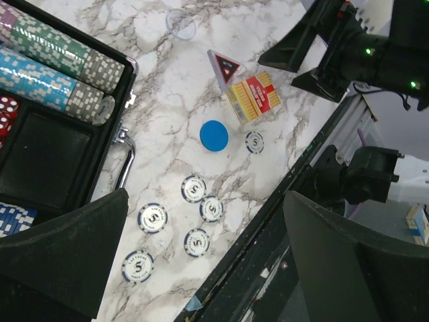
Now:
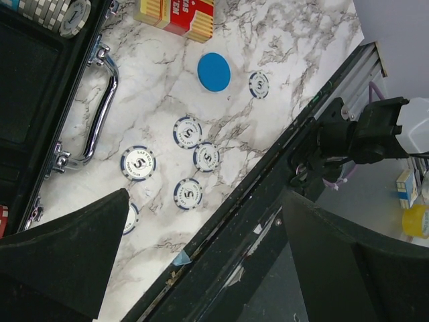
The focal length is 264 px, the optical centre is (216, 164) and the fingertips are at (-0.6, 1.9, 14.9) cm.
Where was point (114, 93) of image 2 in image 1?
[132, 162]
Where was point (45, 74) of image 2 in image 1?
[80, 153]
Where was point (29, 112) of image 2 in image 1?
[68, 183]
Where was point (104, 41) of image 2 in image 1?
[124, 123]
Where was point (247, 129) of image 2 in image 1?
[247, 181]
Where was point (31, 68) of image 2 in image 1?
[70, 149]
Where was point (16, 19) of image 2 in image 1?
[62, 117]
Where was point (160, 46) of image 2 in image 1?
[167, 121]
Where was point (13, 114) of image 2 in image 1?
[56, 186]
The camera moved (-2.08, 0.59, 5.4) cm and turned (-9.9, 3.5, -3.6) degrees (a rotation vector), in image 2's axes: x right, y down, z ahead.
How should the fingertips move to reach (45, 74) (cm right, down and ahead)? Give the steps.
Same point in image 1: (80, 153)
Lens distortion: small
With the camera's turn undone = (80, 153) rotated by (9.9, -3.5, 3.6) degrees = (57, 96)
Disparity in y = 96 - 74 = 22 px
Pixels from centre = 96 - 164 = -68 px
Depth = (focal length * move down - pixels from centre * move ahead) / disparity = (264 * 0.59 - (-68) * 5.4) / 22 = (155.76 - (-367.2)) / 22 = 522.96 / 22 = 23.8 cm
Right of the camera: about -15.7 cm
Down from the camera: about -8.2 cm
From the fingertips = (right, down, depth) - fingertips = (-15.7, -8.2, 23.8) - (-0.6, 1.9, 14.9) = (-15.1, -10.1, 8.9) cm
Would the fingertips close on that exact spot? no
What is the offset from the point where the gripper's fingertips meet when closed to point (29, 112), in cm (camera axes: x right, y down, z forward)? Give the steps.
Same point in image 1: (68, 183)
Lens distortion: small
With the camera's turn undone = (68, 183) rotated by (9.9, -3.5, 3.6) degrees = (46, 127)
Disparity in x = 46 - 29 = 17 px
Pixels from centre = 46 - 216 = -170 px
Depth = (focal length * move right - pixels from centre * move ahead) / disparity = (264 * (-2.08) - (-170) * 5.4) / 17 = (-549.12 - (-918)) / 17 = 368.88 / 17 = 21.7 cm
Right of the camera: about -15.6 cm
Down from the camera: about -4.3 cm
From the fingertips = (right, down, depth) - fingertips = (-15.6, -4.3, 21.7) - (-0.6, 1.9, 14.9) = (-15.0, -6.2, 6.8) cm
Would the fingertips close on that exact spot? no
